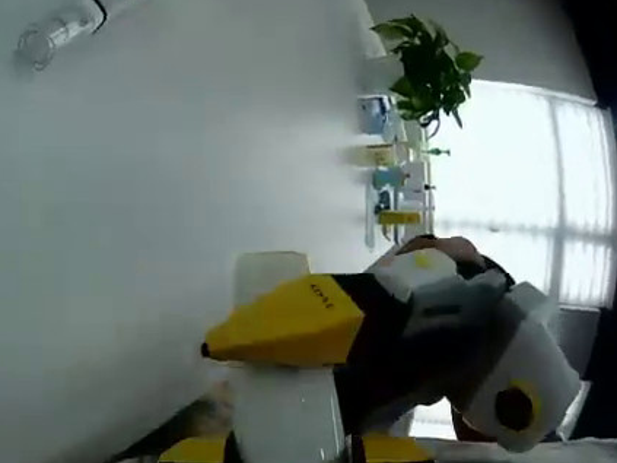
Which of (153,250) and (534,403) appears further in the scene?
(153,250)

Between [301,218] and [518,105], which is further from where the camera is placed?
[518,105]

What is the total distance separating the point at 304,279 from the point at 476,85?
100.66 inches

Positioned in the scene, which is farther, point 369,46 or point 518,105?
point 518,105

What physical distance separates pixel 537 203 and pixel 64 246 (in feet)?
8.50

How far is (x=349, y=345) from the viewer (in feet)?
0.32

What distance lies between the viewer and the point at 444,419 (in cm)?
217.2

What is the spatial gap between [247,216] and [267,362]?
0.21 metres

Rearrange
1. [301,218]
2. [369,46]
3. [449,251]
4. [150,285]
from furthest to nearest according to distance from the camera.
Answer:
[369,46]
[301,218]
[150,285]
[449,251]

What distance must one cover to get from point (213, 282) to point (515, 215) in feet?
7.86

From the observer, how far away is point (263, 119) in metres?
0.33

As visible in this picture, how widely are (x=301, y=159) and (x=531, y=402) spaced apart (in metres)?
0.38

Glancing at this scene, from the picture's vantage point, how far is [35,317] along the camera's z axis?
106 mm

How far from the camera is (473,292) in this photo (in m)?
0.12

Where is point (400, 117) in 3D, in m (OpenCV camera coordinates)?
(0.334, -0.427, 1.047)

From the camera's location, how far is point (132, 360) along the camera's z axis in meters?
0.16

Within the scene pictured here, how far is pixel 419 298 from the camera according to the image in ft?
0.35

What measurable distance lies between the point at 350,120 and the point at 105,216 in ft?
2.02

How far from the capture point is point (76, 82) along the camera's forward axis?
12.8 centimetres

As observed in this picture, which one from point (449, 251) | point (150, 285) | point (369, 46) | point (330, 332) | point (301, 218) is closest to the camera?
point (330, 332)

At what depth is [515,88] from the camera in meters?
1.83

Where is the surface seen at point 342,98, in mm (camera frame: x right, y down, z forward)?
(74, -289, 621)

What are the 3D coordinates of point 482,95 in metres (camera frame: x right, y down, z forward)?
(1.324, -1.111, 1.949)
